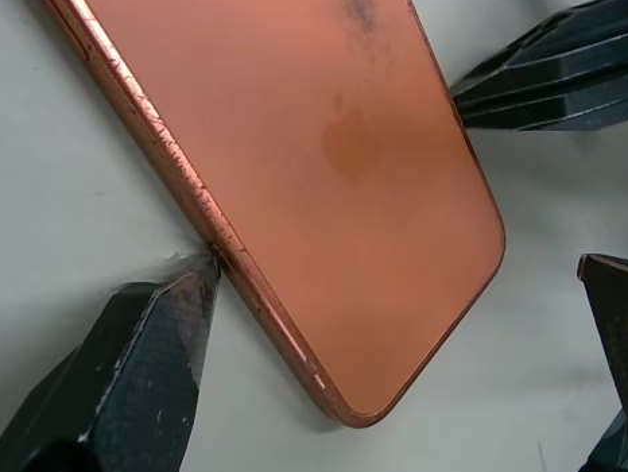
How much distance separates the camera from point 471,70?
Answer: 142mm
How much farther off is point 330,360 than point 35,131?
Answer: 21mm
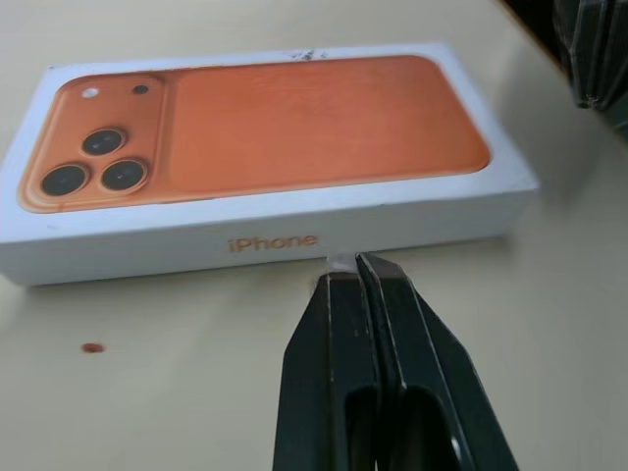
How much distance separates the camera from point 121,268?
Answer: 128mm
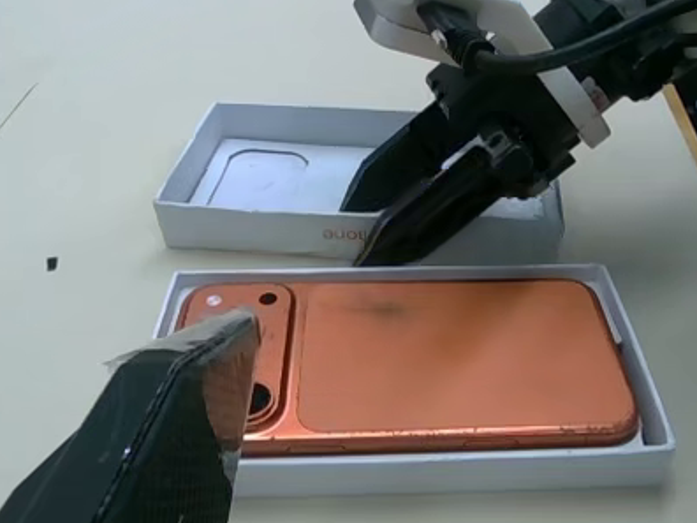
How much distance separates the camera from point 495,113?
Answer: 262mm
